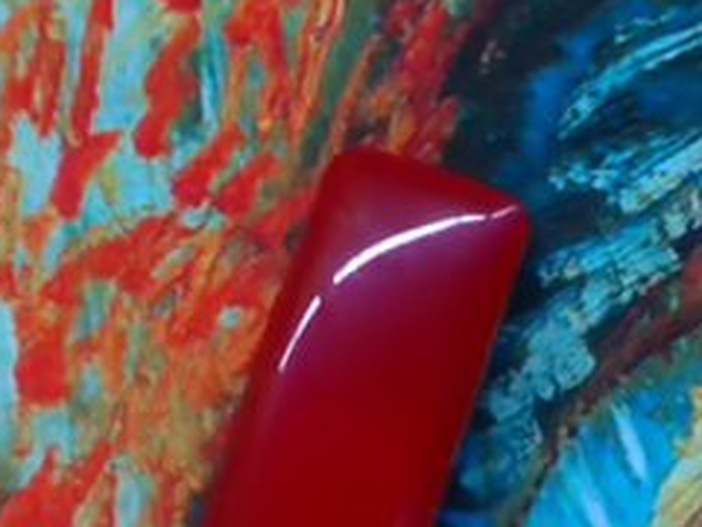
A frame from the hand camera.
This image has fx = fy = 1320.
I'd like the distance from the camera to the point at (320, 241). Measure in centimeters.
28.5 centimeters.

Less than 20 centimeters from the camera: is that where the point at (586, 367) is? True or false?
False.

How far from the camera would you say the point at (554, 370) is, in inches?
Somewhere near 12.0 inches.

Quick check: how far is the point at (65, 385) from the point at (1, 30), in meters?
My estimate is 0.089 meters.

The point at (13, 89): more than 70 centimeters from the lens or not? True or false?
False.

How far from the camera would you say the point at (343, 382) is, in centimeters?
That's 28.1 centimeters.

